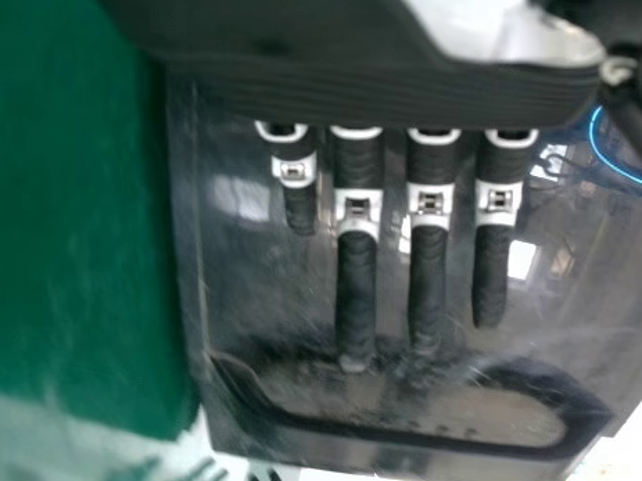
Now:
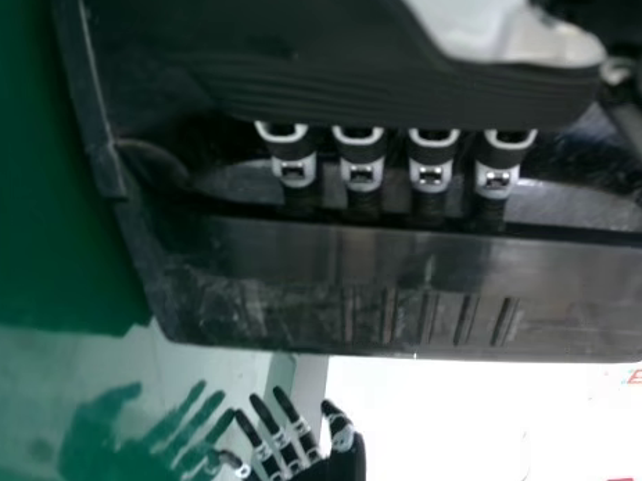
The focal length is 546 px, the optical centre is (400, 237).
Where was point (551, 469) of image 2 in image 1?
out of view
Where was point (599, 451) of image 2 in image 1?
out of view
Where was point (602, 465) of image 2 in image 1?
out of view
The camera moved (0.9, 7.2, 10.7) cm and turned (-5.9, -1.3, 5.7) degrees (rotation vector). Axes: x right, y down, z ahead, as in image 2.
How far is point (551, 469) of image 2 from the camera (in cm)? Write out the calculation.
In image 1: out of view, so can't triangulate
Depth by eye ≈ 114.5 cm
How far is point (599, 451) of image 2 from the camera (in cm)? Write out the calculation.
In image 1: out of view, so can't triangulate
Depth by eye ≈ 111.4 cm
